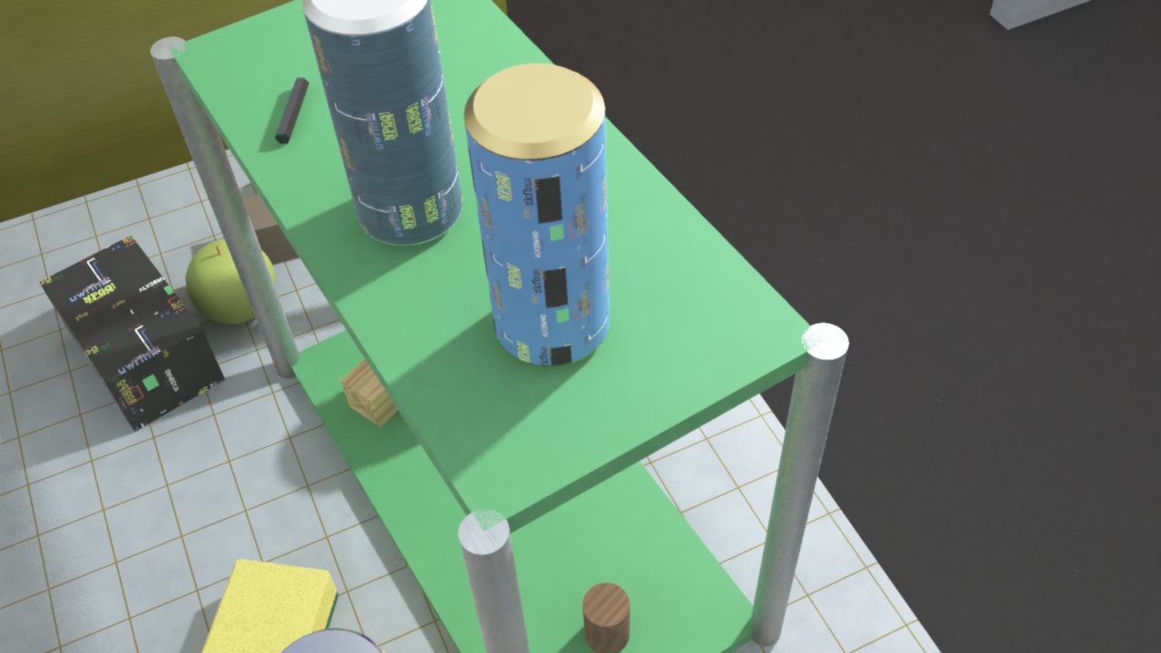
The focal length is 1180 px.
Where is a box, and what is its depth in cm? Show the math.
Pixel: (133, 332)
Edges: (87, 258), (182, 402)
Apparent size = √((182 − 87)² + (402 − 258)²) = 173 px
Real size ≈ 13.8 cm
Depth = focal length × real size ÷ apparent size = 1180 × 13.8 ÷ 173 = 94.1 cm
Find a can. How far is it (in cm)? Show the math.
Pixel: (542, 209)
Edges: (478, 224), (606, 206)
Apparent size = √((606 − 478)² + (224 − 206)²) = 129 px
Real size ≈ 5.1 cm
Depth = focal length × real size ÷ apparent size = 1180 × 5.1 ÷ 129 = 46.7 cm
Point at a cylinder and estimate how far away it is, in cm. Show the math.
Pixel: (606, 618)
Edges: (583, 618), (629, 617)
Apparent size = √((629 − 583)² + (618 − 617)²) = 46 px
Real size ≈ 2.8 cm
Depth = focal length × real size ÷ apparent size = 1180 × 2.8 ÷ 46 = 71.8 cm
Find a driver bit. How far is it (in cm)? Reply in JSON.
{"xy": [292, 111], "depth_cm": 63.3}
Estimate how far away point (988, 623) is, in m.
1.608
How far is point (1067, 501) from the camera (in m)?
1.721
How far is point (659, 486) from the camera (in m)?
0.848
